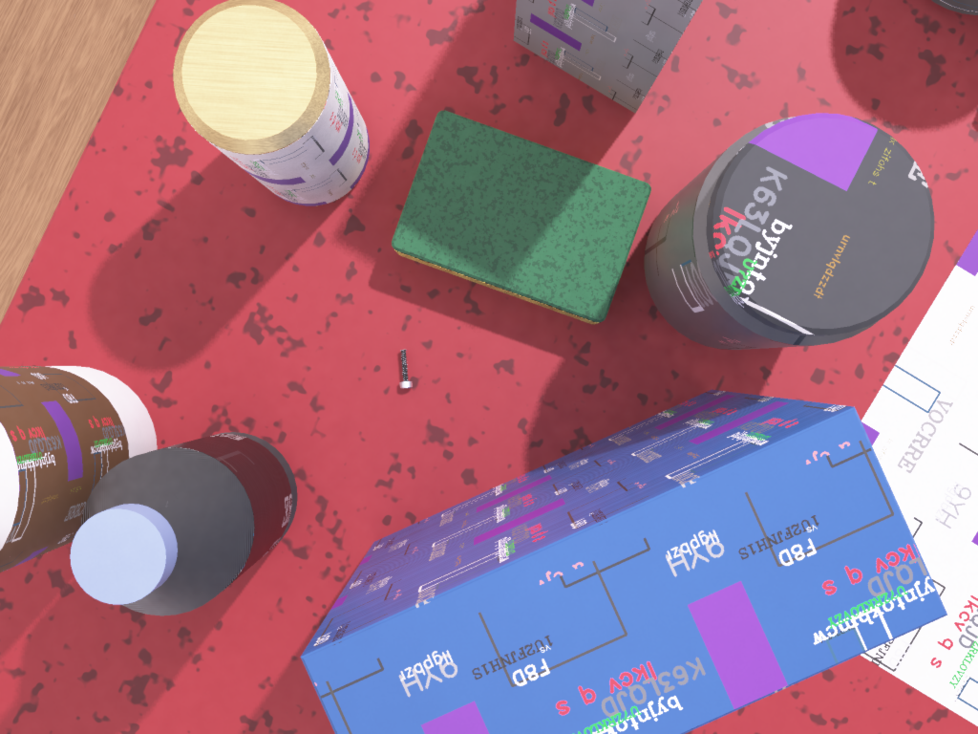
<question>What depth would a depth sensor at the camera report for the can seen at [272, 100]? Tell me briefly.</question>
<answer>0.376 metres, roughly.</answer>
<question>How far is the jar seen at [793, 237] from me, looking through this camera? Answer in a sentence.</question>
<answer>The camera is 0.363 metres from the jar seen at [793, 237].</answer>
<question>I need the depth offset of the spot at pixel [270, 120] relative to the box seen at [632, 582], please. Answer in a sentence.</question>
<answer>It's 0.066 metres deeper.</answer>
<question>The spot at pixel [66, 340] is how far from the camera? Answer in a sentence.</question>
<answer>The depth is 0.510 metres.</answer>
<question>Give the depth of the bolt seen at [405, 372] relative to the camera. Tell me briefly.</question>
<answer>0.506 metres.</answer>
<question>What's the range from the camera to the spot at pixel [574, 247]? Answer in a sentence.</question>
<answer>The spot at pixel [574, 247] sits about 0.481 metres away.</answer>
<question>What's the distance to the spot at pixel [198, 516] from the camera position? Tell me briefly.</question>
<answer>0.382 metres from the camera.</answer>
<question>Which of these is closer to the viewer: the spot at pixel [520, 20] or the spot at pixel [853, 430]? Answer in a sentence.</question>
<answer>The closer one is the spot at pixel [853, 430].</answer>
